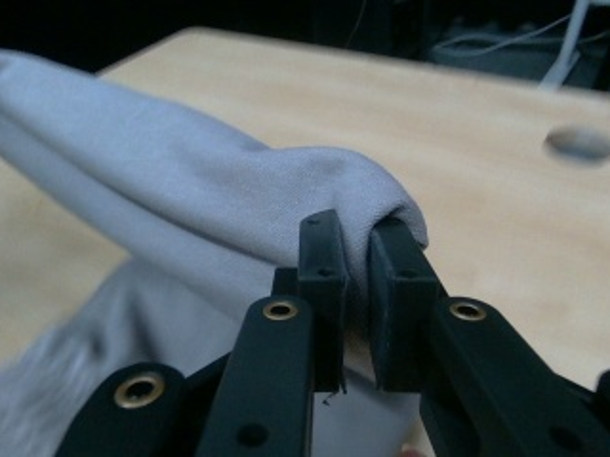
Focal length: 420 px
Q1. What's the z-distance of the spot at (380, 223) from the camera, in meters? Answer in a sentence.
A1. The z-distance from the camera to the spot at (380, 223) is 0.102 meters.

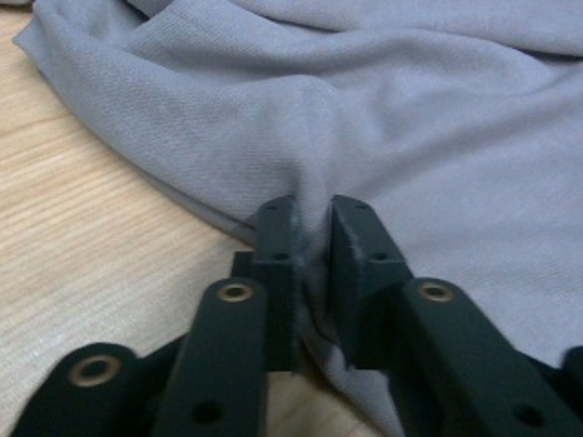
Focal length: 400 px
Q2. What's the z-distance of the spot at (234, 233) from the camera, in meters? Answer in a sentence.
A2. The z-distance from the camera to the spot at (234, 233) is 0.101 meters.

